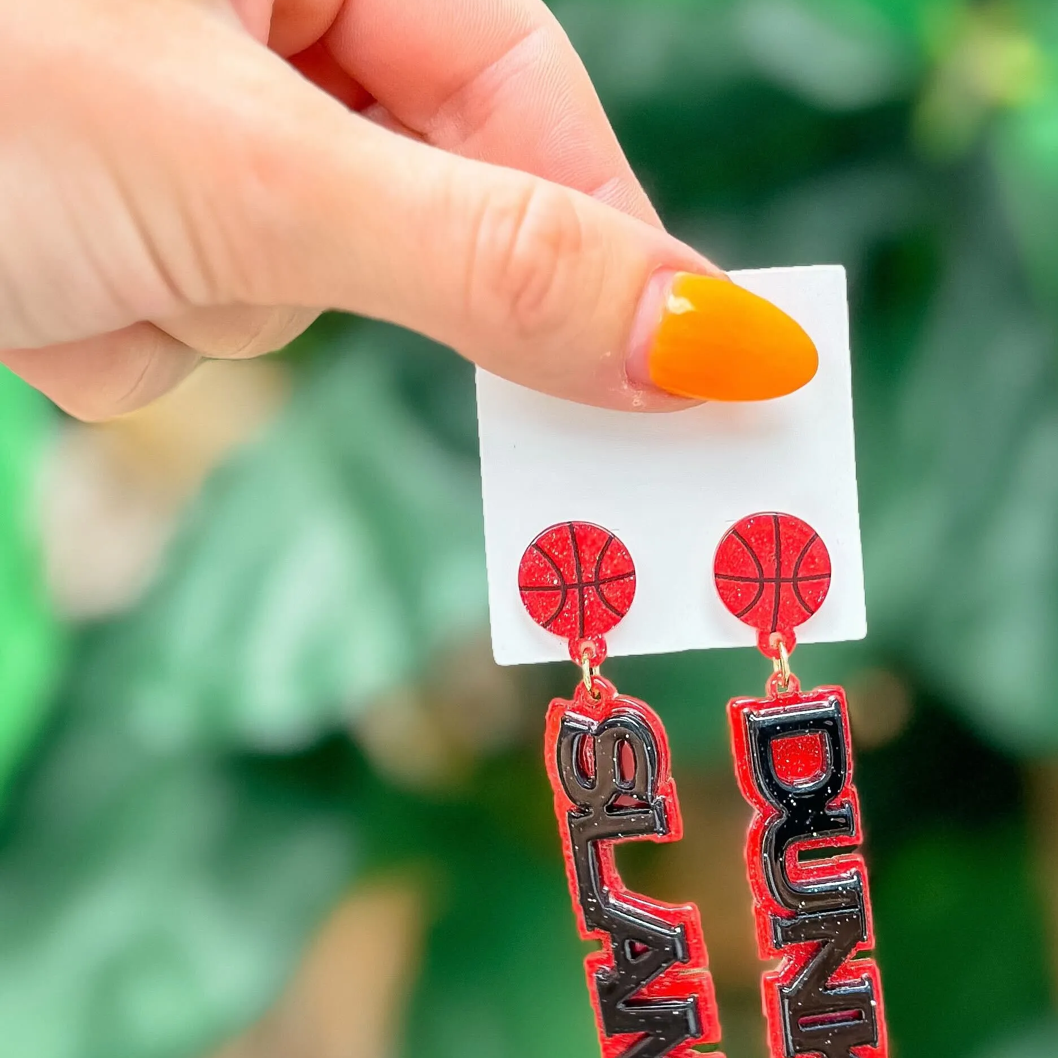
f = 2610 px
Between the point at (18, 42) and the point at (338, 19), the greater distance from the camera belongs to the point at (338, 19).
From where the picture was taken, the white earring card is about 329 millimeters away.
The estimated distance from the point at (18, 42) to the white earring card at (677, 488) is 95 millimeters.
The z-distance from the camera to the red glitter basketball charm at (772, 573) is 329 millimeters.
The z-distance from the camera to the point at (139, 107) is 296 millimeters.
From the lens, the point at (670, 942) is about 329 millimeters away.
